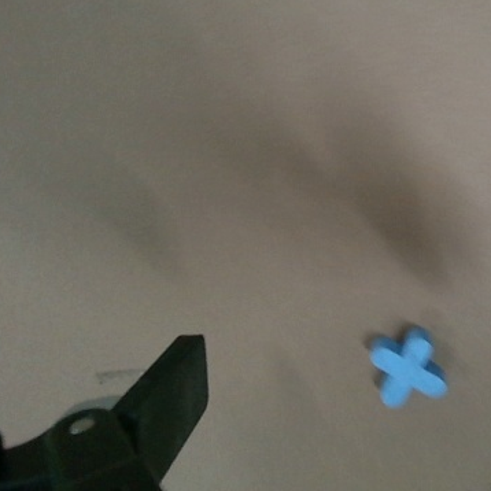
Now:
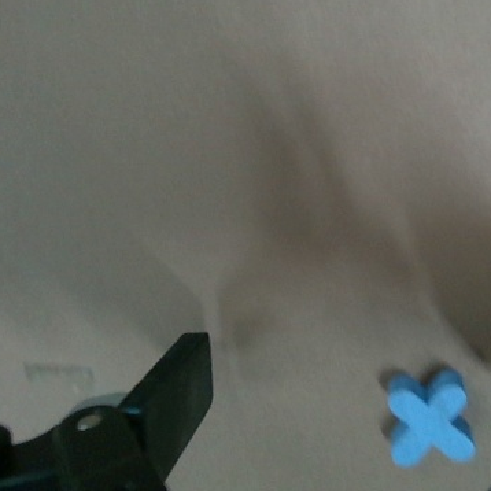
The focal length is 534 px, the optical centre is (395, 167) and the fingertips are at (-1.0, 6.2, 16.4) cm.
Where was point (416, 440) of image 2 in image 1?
[398, 385]
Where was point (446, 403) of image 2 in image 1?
[416, 353]
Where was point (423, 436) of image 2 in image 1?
[403, 381]
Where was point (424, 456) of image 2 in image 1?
[407, 395]
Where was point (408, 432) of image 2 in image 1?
[390, 380]
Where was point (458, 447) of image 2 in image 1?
[433, 386]
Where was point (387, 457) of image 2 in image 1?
[379, 401]
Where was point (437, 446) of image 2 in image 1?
[415, 386]
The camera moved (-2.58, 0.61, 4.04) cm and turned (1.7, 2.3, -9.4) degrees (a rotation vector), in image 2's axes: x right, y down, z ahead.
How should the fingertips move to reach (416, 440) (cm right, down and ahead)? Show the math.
In image 1: (398, 385)
Lens distortion: small
Corrected for the turn = (398, 385) rotated by (-1.7, -2.3, 9.4) degrees = (339, 400)
Disparity in x = 339 − 416 = -77 px
Pixels from centre = 339 − 395 = -56 px
Depth = (focal length × move right − pixels from centre × move ahead) ÷ disparity = (534 × (-2.58) − (-56) × 4.04) ÷ (-77) = (-1377.72 − (-226.24)) ÷ (-77) = -1151.48 ÷ (-77) = 15.0 cm
Right of the camera = (x − centre x) × depth ÷ focal length = (416 − 395) × 15.0 ÷ 534 = 0.6 cm
Down from the camera = (y − centre y) × depth ÷ focal length = (440 − 167) × 15.0 ÷ 534 = 7.7 cm
Offset = (right, down, depth) − fingertips = (0.6, 7.7, 15.0) − (-1.0, 6.2, 16.4) = (1.6, 1.5, -1.4) cm
Is that point where the fingertips would close? maybe
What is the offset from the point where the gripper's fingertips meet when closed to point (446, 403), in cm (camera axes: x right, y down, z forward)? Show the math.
In image 1: (416, 353)
Lens distortion: small
Corrected for the turn = (416, 353) rotated by (-1.7, -2.3, 9.4) degrees = (362, 370)
Disparity in x = 362 − 446 = -84 px
Pixels from centre = 362 − 395 = -33 px
Depth = (focal length × move right − pixels from centre × move ahead) ÷ disparity = (534 × (-2.58) − (-33) × 4.04) ÷ (-84) = (-1377.72 − (-133.32)) ÷ (-84) = -1244.4 ÷ (-84) = 14.8 cm
Right of the camera = (x − centre x) × depth ÷ focal length = (446 − 395) × 14.8 ÷ 534 = 1.4 cm
Down from the camera = (y − centre y) × depth ÷ focal length = (403 − 167) × 14.8 ÷ 534 = 6.5 cm
Offset = (right, down, depth) − fingertips = (1.4, 6.5, 14.8) − (-1.0, 6.2, 16.4) = (2.4, 0.3, -1.6) cm
Is that point where the fingertips would close? maybe
